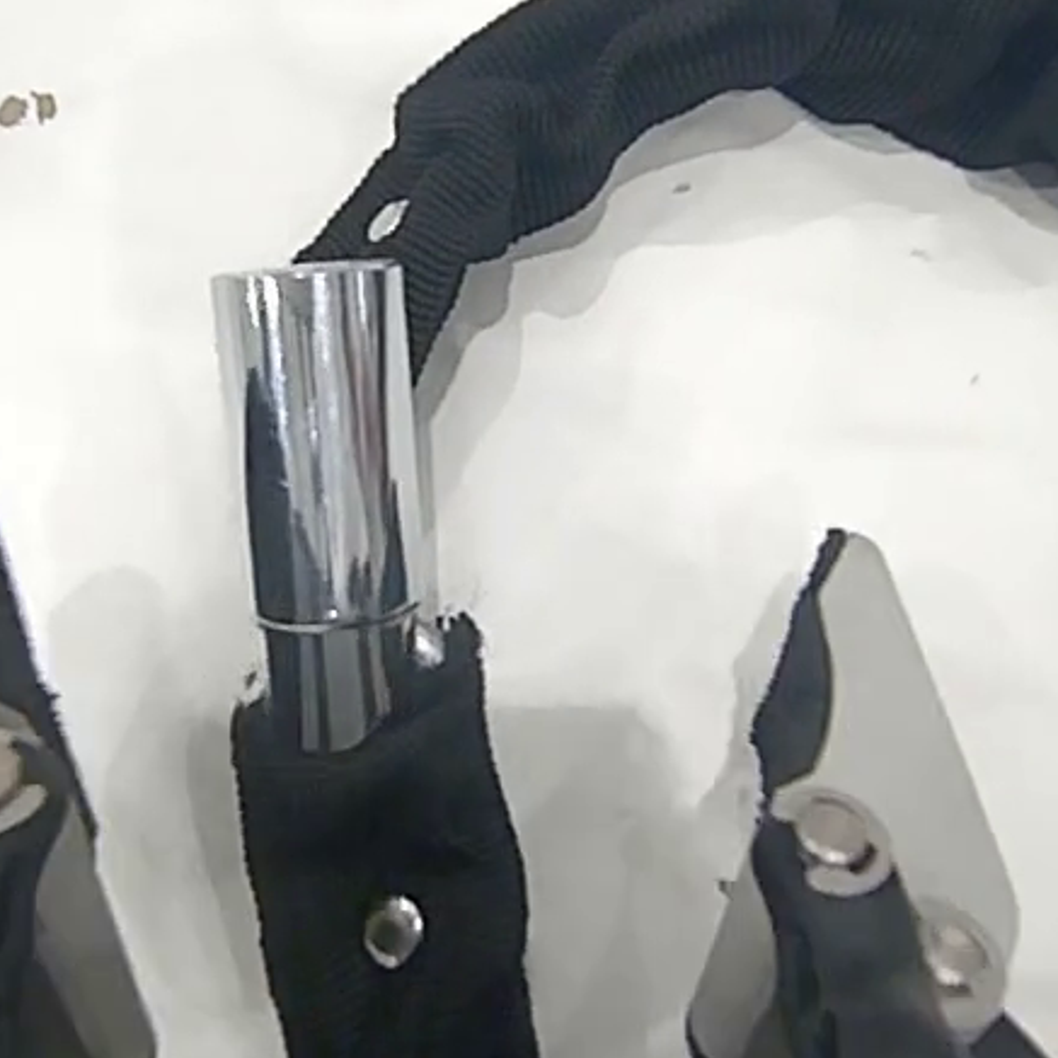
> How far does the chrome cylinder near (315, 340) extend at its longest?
around 4.5 cm
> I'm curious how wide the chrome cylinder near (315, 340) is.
around 1.7 cm
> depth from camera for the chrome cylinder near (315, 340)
around 10.9 cm
